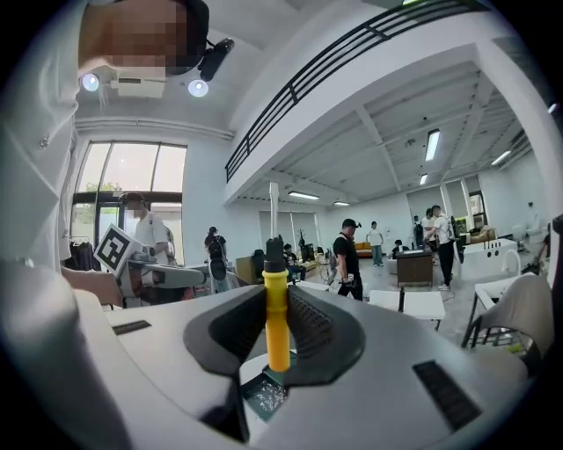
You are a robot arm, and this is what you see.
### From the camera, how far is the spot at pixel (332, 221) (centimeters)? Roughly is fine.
Depth: 589 cm.

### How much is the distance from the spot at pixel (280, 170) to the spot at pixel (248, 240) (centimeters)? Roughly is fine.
~259 cm

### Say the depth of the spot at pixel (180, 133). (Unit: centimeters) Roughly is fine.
Estimated at 333 cm.

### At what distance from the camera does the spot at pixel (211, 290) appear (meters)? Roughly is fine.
2.81 m.

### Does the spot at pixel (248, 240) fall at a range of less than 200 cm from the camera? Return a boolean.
false

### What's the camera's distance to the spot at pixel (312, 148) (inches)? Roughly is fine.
I'd estimate 86 in.

